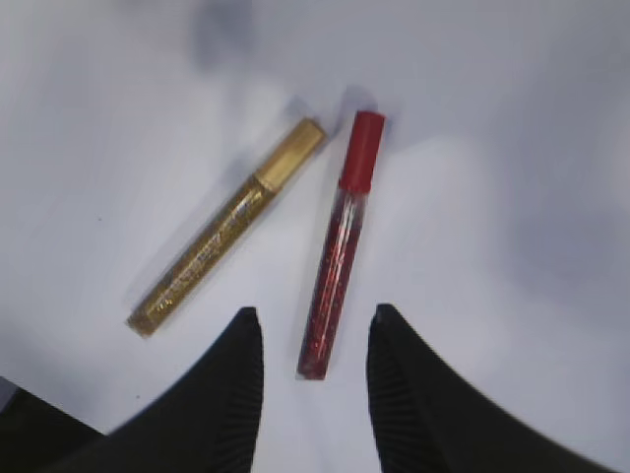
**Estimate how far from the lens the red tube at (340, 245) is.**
Looks like 0.203 m.

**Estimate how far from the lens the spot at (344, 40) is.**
Looks like 0.189 m.

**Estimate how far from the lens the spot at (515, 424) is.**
Looks like 0.071 m.

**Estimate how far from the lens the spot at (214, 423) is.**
Looks like 0.071 m.

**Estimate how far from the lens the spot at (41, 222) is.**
Looks like 0.223 m.

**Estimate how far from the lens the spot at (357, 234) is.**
Looks like 0.203 m.

